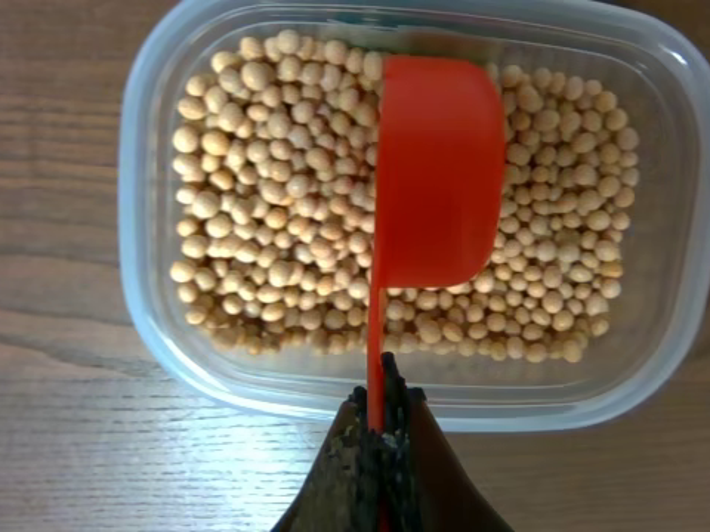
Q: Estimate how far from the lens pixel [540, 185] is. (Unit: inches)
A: 6.1
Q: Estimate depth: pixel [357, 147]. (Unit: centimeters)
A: 15.2
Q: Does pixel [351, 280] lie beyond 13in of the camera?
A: nope
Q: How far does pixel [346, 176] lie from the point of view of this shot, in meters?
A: 0.153
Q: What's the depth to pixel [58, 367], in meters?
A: 0.207
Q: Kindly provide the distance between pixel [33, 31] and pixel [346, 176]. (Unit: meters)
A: 0.136
